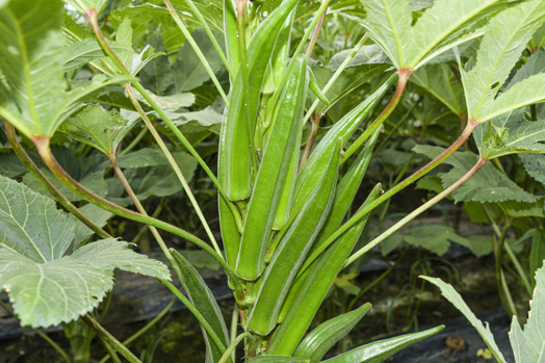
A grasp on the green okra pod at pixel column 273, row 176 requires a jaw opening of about 18 millimetres.
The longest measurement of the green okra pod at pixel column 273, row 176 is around 147 millimetres.
